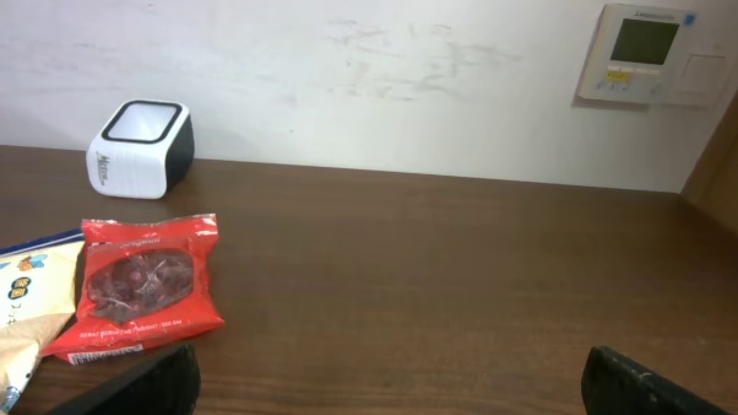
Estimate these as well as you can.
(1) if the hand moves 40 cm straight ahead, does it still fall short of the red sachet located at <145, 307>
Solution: no
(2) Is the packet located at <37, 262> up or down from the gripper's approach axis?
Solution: down
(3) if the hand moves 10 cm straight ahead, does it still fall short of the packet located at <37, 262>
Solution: yes
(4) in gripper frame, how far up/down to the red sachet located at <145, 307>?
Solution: down: 10.9 cm
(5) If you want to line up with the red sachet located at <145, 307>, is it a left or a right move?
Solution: left
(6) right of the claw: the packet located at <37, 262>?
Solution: no
